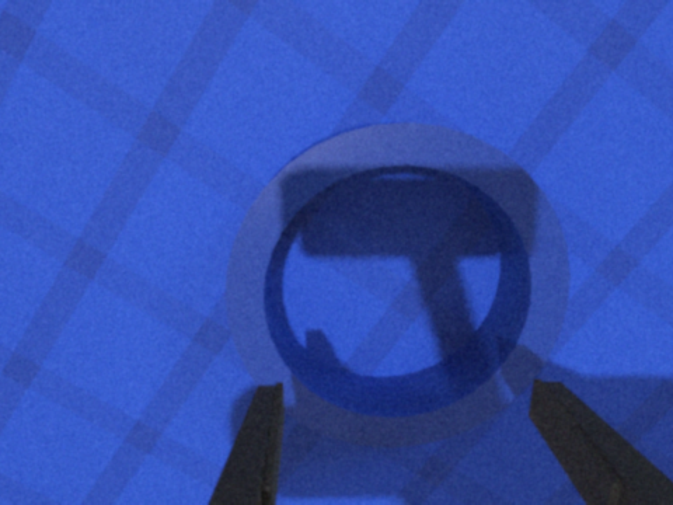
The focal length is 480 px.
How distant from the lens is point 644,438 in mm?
182

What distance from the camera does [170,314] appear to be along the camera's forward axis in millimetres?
161

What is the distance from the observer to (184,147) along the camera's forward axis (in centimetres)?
14.7

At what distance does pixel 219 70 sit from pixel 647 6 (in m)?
0.125

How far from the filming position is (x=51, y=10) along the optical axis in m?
0.135

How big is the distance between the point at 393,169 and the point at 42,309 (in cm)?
12.6

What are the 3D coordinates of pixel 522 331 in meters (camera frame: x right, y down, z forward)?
(0.053, 0.023, 0.142)

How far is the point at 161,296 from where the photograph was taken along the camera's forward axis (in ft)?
0.522

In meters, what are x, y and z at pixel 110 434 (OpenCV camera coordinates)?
(-0.083, 0.066, 0.172)

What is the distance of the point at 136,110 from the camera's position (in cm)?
14.3

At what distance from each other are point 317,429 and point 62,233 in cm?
10.3

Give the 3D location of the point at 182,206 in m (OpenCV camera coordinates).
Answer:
(-0.049, -0.015, 0.152)

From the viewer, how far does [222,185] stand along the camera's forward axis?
0.150m

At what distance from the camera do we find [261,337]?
139 millimetres

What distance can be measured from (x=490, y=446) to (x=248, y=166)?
0.133 meters

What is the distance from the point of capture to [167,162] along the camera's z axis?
0.484 ft
